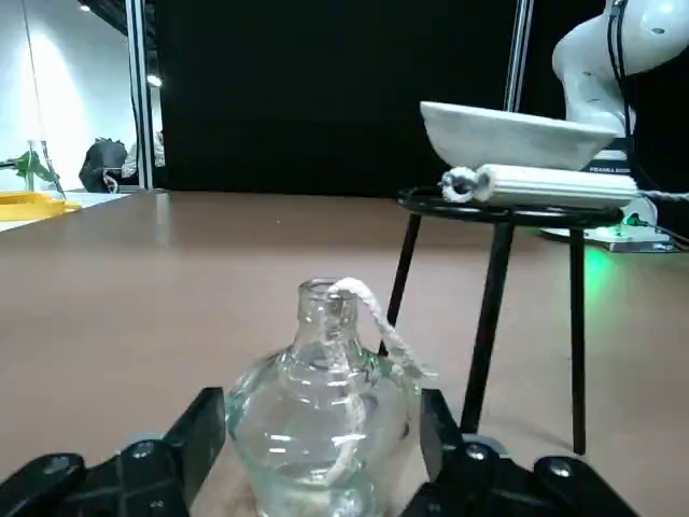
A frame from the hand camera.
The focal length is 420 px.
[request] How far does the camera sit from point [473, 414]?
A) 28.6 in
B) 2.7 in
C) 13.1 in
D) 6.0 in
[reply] D
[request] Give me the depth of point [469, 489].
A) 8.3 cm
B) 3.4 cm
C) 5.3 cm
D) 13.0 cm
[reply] A
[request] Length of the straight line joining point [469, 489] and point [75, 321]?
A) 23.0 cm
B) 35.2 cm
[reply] B
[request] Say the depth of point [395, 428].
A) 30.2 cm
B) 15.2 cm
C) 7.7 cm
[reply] B
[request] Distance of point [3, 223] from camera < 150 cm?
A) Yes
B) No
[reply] A
